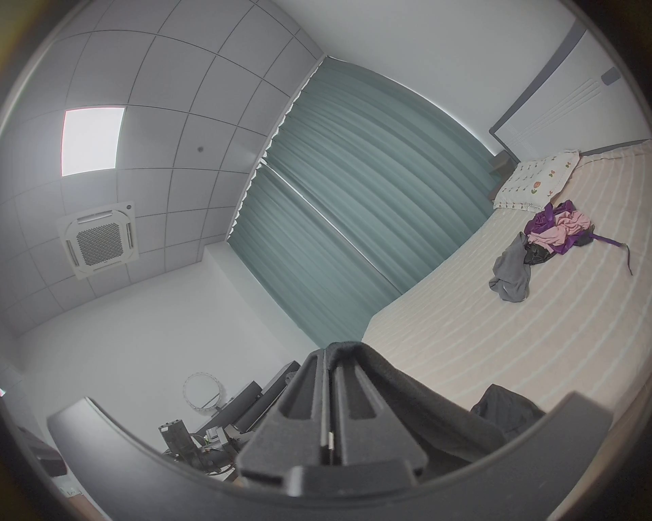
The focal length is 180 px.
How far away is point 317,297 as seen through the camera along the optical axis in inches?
95.76

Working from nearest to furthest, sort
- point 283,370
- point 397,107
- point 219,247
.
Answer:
1. point 397,107
2. point 283,370
3. point 219,247

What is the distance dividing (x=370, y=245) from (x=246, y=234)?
2016mm

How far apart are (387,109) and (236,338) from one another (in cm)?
347.4

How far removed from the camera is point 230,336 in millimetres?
2302

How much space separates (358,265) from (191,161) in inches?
88.81

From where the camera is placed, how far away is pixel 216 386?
1.748 metres

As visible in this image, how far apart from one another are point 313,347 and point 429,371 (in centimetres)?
226.1

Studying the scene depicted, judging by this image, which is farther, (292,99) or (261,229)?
(261,229)

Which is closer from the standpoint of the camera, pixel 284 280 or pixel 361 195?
pixel 361 195

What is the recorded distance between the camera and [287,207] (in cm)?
224.9

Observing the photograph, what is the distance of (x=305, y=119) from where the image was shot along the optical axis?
1.797m

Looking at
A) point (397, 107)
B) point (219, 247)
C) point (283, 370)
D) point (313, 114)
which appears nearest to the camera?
point (397, 107)

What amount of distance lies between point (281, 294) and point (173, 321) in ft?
5.586

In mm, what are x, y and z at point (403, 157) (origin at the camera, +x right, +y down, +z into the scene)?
(773, -1012, 1493)

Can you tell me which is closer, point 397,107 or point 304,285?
point 397,107

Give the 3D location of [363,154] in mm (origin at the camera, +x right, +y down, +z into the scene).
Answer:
(400, -1119, 1654)

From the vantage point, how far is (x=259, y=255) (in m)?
2.737

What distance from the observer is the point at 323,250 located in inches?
85.77

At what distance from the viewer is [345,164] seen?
1.767 meters

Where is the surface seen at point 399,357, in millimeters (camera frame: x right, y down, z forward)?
(382, 500, 797)

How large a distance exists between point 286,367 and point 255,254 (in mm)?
1816

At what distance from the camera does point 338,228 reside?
201.1cm
